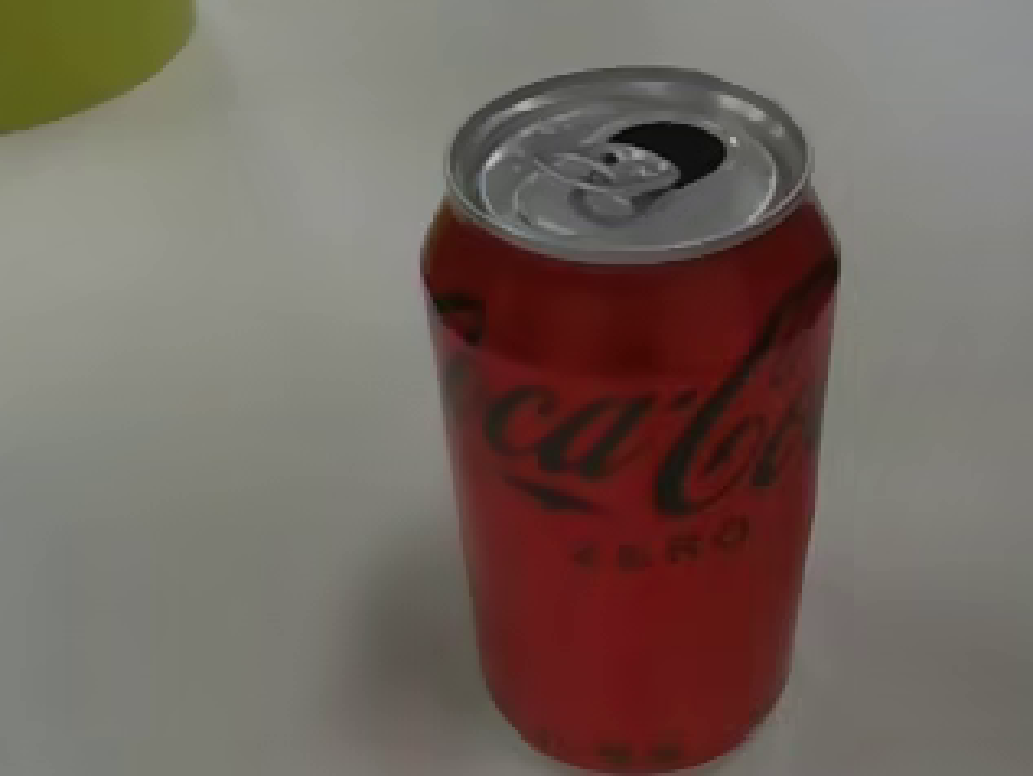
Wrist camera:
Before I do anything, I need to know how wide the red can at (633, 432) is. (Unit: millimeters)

Roughly 60 mm.

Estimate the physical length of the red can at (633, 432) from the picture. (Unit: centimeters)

Roughly 12.7 cm.

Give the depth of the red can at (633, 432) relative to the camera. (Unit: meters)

Roughly 0.185 m.

